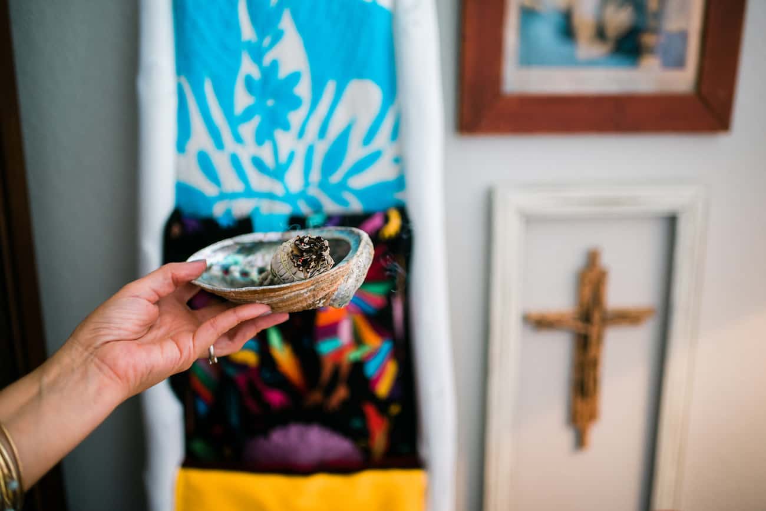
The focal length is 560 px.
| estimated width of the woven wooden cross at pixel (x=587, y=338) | 186 mm. |
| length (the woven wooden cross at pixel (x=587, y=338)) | 300 mm. |
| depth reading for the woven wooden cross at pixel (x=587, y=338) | 849 mm. |
